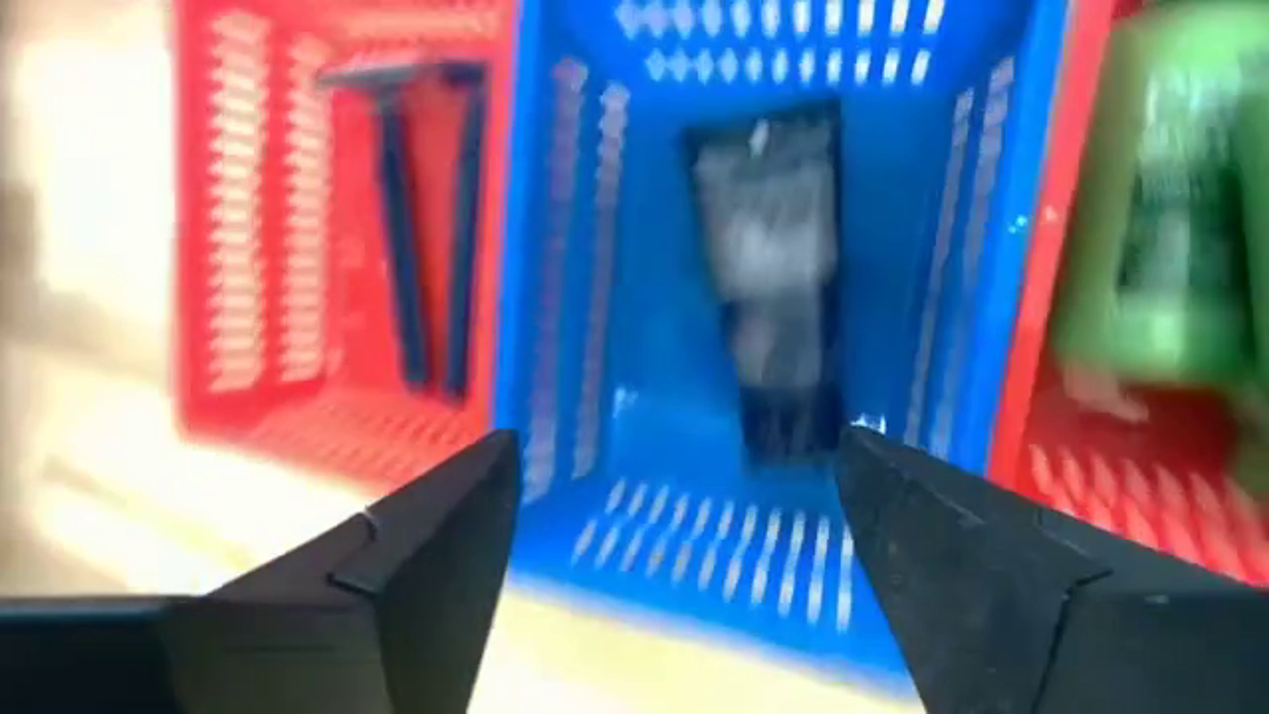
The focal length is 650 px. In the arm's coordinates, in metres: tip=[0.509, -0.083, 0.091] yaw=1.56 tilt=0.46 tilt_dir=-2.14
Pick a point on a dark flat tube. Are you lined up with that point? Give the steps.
Dark flat tube: at (768, 298)
Going straight down, the gripper lands at: (774, 397)
Error right in the image: about -0.002 m
Error up in the image: about 0.027 m
Image right, in the arm's axes = (cos(yaw), sin(yaw)) = (cos(1.56), sin(1.56)) = (0.011, 1.000)
Image up, in the arm's axes = (-sin(yaw), cos(yaw)) = (-1.000, 0.011)
Move = error right * image right + error up * image up = -0.002 * (0.011, 1.000) + 0.027 * (-1.000, 0.011) = (-0.027, -0.002) m
Goal = tip + move = (0.509, -0.083) + (-0.027, -0.002) = (0.482, -0.085) m
Length of the move = sqrt((-0.027)^2 + (-0.002)^2) = 0.027 m
Lined up (within 0.02 m)? 0.027 >= 0.02, so no
